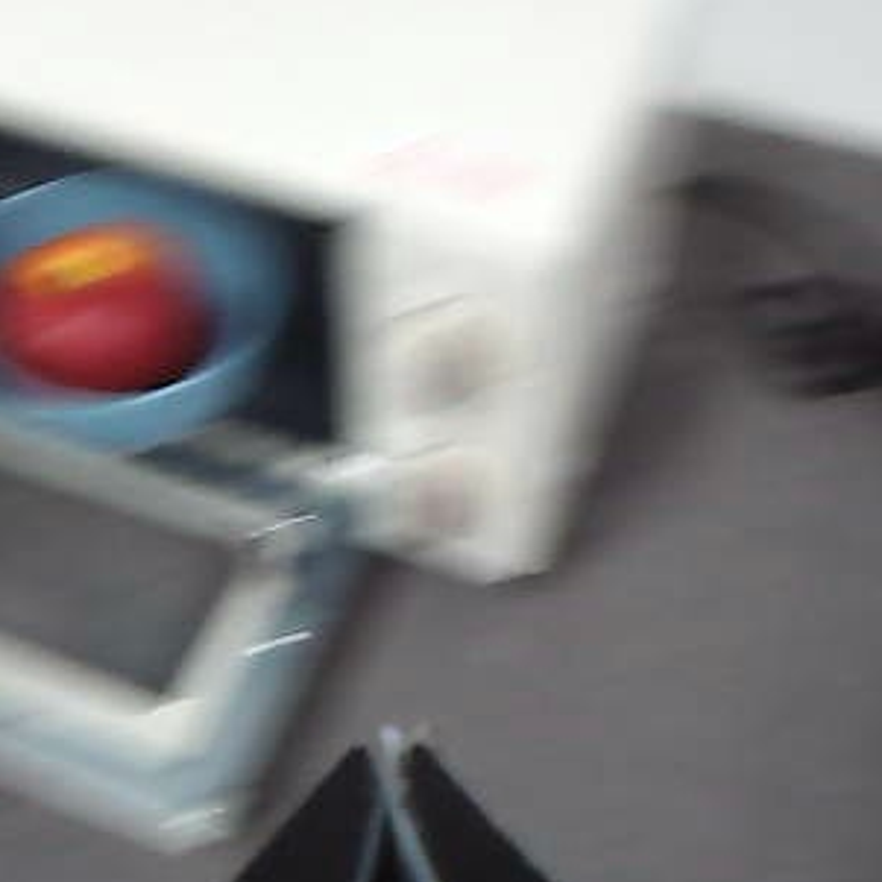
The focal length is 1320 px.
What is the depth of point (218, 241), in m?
0.487
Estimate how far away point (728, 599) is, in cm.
57.3
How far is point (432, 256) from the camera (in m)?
0.412
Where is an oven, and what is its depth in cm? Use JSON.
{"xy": [309, 92], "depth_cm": 43.9}
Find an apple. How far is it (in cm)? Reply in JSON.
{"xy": [92, 309], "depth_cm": 45.5}
